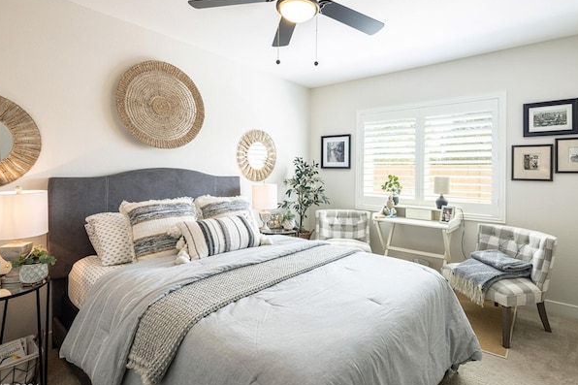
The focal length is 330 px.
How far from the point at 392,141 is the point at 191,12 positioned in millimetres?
2732

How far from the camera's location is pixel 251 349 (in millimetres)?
1235

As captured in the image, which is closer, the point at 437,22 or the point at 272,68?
the point at 437,22

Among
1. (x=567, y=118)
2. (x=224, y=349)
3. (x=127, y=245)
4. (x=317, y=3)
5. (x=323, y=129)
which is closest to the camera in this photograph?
(x=224, y=349)

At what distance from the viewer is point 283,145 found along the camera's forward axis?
4572 millimetres

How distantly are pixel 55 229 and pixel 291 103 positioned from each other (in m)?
3.23

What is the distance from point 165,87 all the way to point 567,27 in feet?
12.0

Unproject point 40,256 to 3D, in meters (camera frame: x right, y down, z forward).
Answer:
(-1.59, 0.41, 2.13)

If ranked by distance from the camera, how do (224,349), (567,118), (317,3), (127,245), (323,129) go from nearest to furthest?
(224,349) < (317,3) < (127,245) < (567,118) < (323,129)

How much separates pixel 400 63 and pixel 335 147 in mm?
1429

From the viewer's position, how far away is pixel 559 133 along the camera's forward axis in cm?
306

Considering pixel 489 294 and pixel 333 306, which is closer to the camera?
pixel 333 306

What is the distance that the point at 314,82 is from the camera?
15.4ft

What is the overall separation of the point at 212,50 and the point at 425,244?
3311mm

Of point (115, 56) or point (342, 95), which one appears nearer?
point (115, 56)

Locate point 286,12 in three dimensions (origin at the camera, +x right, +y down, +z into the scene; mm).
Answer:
(-13, -1063, 1930)

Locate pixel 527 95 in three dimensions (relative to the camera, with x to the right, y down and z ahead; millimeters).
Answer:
(2388, -972, 3229)

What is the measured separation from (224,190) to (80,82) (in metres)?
1.62

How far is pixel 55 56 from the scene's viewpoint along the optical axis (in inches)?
100

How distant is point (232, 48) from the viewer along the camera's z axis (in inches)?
136

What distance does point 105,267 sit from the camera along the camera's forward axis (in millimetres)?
2339

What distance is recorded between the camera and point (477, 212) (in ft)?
11.7

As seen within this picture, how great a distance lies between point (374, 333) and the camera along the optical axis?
140 centimetres
